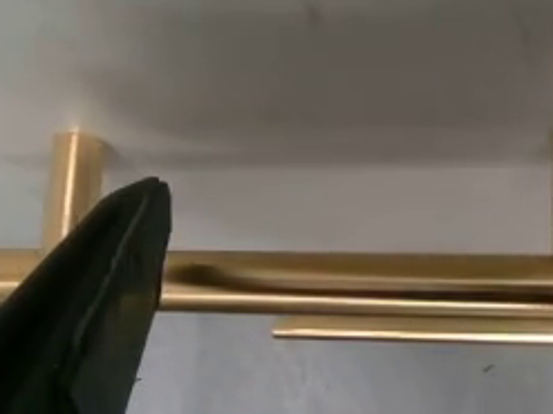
What is the depth value of the point at (x=189, y=386)?
The estimated depth of the point at (x=189, y=386) from the camera is 558 millimeters.

what's the real distance the point at (x=296, y=368) to the point at (x=189, y=386)
The point at (x=296, y=368) and the point at (x=189, y=386) are 82 millimeters apart.

Work out how far the point at (x=319, y=370) is from the point at (x=263, y=368).
The distance separating the point at (x=319, y=370) and the point at (x=263, y=368) is roughly 42 millimeters.

distance camera the point at (x=319, y=370)
In this image, the depth of the point at (x=319, y=370) is roughly 534 millimeters.

How far is the point at (x=263, y=368) from me, looking through this camera?
From where the picture was taken, the point at (x=263, y=368) is about 546 millimeters away.

